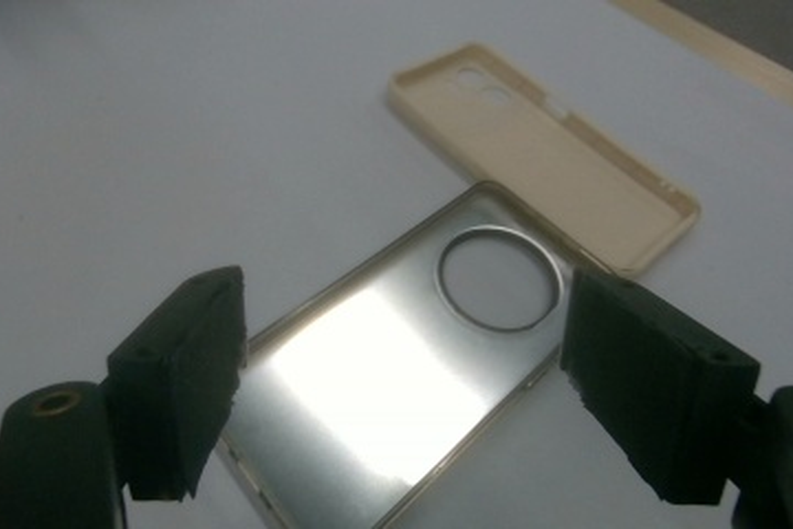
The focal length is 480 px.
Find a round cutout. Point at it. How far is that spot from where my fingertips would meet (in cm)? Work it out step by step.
Where the fingertips would meet: at (398, 292), depth ≈ 11.2 cm
Round cutout: at (498, 276), depth ≈ 21.4 cm
Ahead = object depth − fingertip depth = 21.4 − 11.2 = 10.2 cm
Right of the fingertips ≈ 5.3 cm
Down from the fingertips ≈ -0.1 cm
Distance = √(ahead² + right² + down²) = √(10.2² + 5.3² + (-0.1)²) = 11.5 cm
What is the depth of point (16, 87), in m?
0.254
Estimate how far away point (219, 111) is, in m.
0.258
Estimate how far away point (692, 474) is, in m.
0.069
